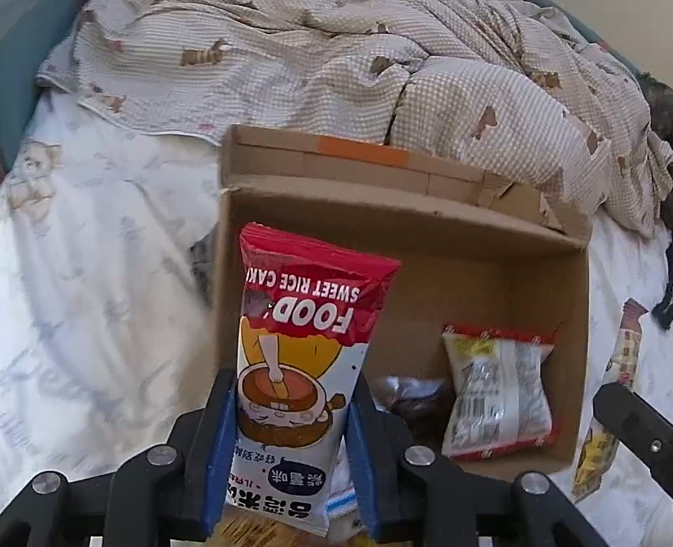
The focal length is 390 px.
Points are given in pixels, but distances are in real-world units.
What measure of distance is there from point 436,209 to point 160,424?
25.2cm

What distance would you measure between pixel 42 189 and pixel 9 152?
0.09 m

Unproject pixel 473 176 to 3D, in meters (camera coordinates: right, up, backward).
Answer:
(0.160, 0.112, -0.426)

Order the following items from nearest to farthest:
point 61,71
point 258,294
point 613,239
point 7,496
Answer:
point 258,294 → point 7,496 → point 61,71 → point 613,239

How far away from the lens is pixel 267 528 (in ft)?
0.75

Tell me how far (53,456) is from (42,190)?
297 millimetres

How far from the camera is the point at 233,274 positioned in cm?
20.2

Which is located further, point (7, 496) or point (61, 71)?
point (61, 71)

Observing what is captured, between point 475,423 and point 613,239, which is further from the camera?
point 613,239

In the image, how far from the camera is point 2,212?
1.037 feet

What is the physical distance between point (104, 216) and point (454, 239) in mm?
337

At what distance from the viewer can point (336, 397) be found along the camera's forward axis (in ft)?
0.33

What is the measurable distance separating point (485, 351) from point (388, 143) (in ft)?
1.01

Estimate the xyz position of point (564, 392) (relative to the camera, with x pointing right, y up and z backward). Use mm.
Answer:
(196, -97, -279)

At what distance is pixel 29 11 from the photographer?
306 millimetres

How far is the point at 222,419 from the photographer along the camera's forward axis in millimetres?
90

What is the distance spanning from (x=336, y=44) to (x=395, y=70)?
4.71 inches

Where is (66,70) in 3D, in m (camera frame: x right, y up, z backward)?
(-0.398, 0.318, -0.428)

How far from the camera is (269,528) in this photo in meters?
0.23

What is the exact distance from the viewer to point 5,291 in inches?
10.85

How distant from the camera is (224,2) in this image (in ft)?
1.65

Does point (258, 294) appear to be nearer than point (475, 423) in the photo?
Yes

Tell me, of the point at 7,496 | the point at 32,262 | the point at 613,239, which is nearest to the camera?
the point at 7,496
